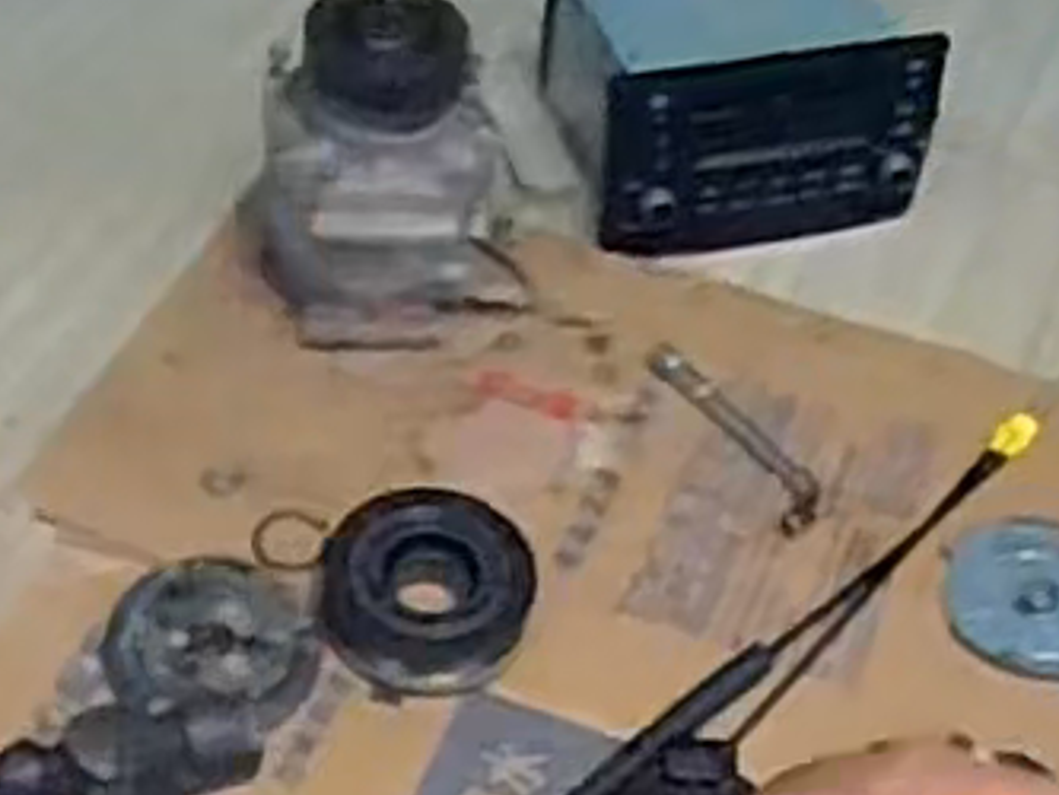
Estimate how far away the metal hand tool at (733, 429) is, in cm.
107.0
